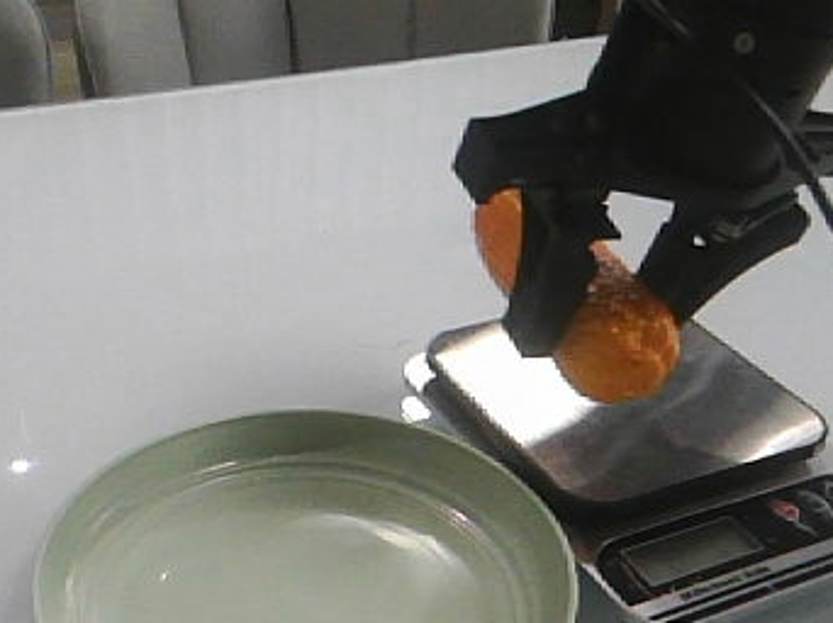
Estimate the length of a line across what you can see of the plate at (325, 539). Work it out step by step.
Real span ~ 19.3 cm
Edge pixels: (39, 563), (573, 606)
Span in pixels = sqrt((573 - 39)**2 + (606 - 563)**2) = 536 px
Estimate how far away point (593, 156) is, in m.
0.389
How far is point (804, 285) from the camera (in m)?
0.695
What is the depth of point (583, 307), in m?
0.430
